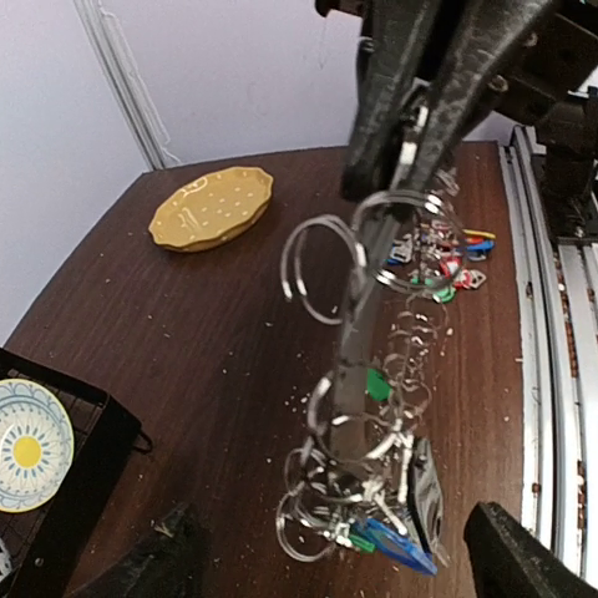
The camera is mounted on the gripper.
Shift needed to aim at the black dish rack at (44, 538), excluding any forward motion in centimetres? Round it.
Move 22 centimeters to the left and 17 centimeters down to align with the black dish rack at (44, 538).
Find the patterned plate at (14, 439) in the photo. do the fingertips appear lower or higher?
The fingertips are lower in the photo.
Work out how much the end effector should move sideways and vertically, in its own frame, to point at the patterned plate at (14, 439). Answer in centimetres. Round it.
The in-plane displacement from the gripper axis to the patterned plate at (14, 439) amounts to 32 centimeters to the left and 16 centimeters down.
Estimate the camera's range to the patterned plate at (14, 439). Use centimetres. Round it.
I'd estimate 32 centimeters.
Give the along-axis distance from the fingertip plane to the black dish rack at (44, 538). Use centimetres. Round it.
7 centimeters.
